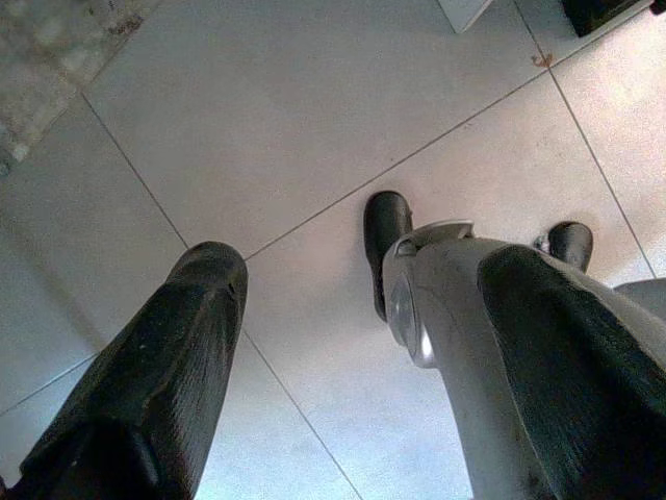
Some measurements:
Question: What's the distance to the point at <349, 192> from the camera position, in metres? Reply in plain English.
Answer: The z-distance from the camera to the point at <349, 192> is 0.607 metres.

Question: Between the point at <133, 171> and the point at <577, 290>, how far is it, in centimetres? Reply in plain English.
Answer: A straight line from the point at <577, 290> to the point at <133, 171> would be 65.7 centimetres long.

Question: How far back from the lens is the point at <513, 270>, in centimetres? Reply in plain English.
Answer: From the viewpoint of this photo, the point at <513, 270> is 8.9 centimetres away.

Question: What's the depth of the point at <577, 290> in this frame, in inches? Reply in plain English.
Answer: The distance from the camera to the point at <577, 290> is 2.9 inches.

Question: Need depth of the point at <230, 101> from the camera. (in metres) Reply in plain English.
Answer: The camera sees the point at <230, 101> at a depth of 0.591 metres.

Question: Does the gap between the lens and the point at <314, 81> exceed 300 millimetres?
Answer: yes

